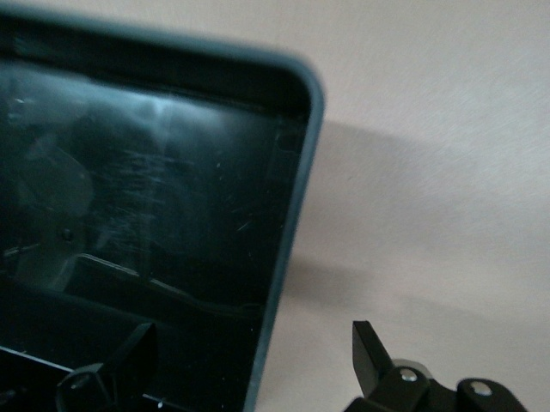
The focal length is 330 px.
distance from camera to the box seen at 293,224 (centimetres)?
20.1
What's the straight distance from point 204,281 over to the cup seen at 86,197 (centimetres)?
cup not found
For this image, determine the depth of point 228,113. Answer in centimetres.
20.2
